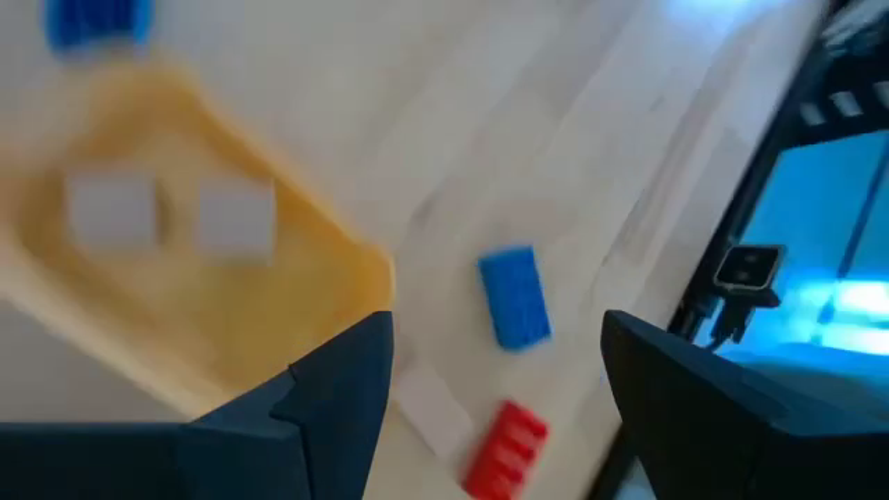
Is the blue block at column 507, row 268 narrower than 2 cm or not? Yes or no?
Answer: no
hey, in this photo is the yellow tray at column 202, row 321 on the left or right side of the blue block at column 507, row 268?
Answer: left
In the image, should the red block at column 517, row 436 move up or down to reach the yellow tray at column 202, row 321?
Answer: up
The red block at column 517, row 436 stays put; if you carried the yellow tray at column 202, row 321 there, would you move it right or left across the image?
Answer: right
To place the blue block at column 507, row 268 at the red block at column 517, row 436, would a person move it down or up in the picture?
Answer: down
